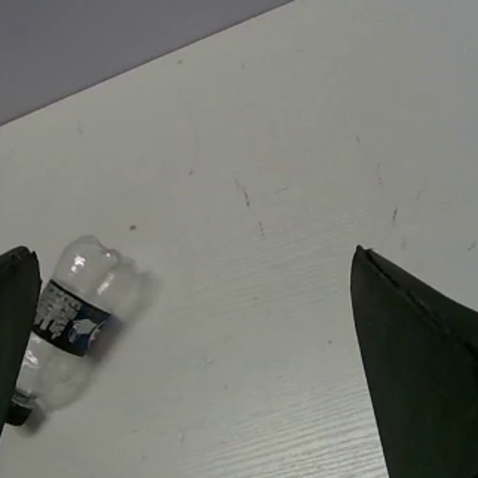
How far away is the small dark-labelled bottle from the hand's fingertips?
=> 32.1 centimeters
